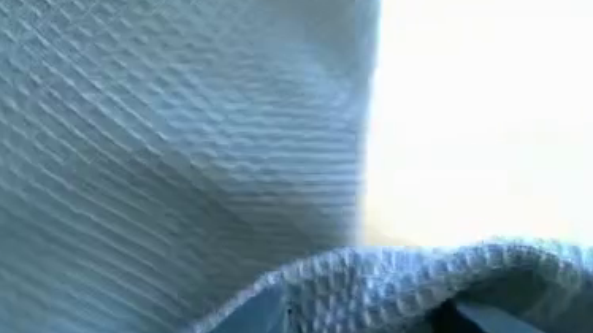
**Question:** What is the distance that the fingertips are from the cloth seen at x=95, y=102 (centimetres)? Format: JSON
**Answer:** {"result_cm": 7.8}

